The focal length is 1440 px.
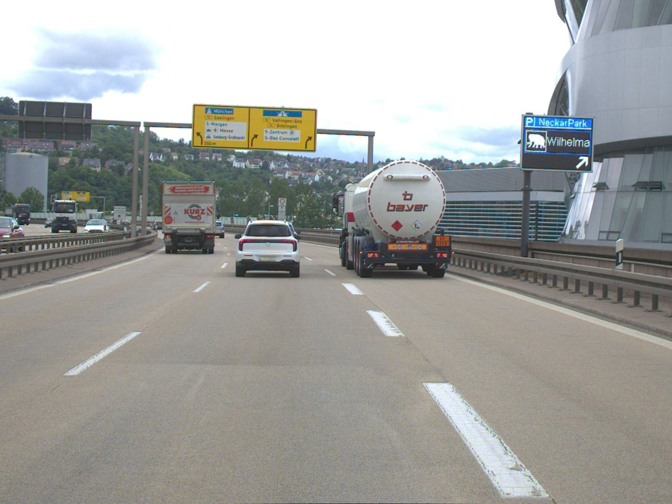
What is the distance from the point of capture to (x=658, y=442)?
10210 mm

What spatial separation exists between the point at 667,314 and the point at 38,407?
1405cm

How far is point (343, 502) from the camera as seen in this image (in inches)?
315

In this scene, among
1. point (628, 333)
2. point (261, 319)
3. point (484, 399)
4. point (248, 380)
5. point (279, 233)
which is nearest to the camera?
point (484, 399)

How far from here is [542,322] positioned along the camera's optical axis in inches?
887

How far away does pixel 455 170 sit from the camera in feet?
132

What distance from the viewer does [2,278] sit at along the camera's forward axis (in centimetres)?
3366

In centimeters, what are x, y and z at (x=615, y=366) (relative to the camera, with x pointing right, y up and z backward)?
(306, -124, -1571)

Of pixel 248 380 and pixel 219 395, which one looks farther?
pixel 248 380

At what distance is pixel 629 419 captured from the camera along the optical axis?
1152cm

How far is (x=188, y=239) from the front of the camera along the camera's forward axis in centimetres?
6963

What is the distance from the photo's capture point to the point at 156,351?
17.0 metres

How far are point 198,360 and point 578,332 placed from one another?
6.87m

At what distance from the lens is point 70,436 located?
10318 mm

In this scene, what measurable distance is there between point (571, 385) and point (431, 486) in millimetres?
5680

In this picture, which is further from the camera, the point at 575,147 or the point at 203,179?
the point at 203,179

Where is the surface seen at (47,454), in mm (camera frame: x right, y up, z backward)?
(-1894, -1319, -9479)

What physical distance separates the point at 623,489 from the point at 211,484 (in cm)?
242

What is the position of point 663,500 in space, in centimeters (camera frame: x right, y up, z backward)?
(185, -139, -812)

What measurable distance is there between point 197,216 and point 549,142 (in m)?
30.4

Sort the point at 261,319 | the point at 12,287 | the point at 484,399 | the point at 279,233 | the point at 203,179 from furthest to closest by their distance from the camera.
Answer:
the point at 203,179 > the point at 279,233 > the point at 12,287 > the point at 261,319 > the point at 484,399

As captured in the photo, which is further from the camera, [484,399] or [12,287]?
[12,287]

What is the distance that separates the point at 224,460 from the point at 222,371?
5.62m
